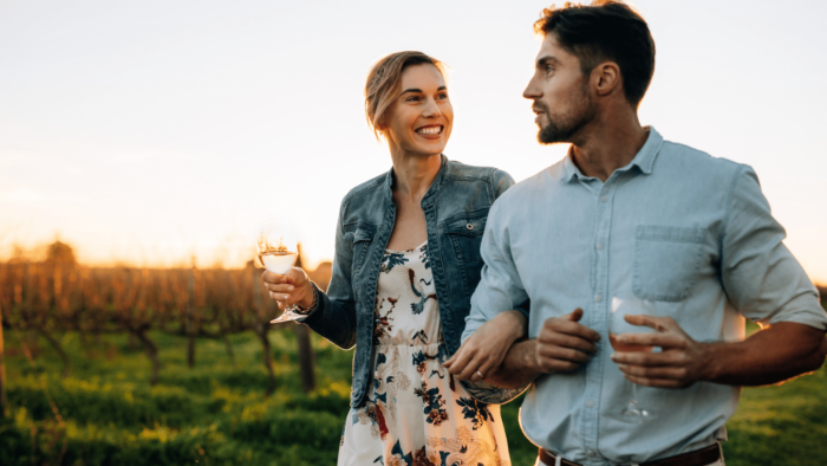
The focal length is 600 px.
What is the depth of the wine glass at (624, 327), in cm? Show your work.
Edges: (631, 298), (634, 421)
Real size ≈ 25.5 cm
Size in the image = √((634 − 631)² + (421 − 298)²) = 123 px
Depth = focal length × real size ÷ size in the image = 600 × 25.5 ÷ 123 = 124.4 cm
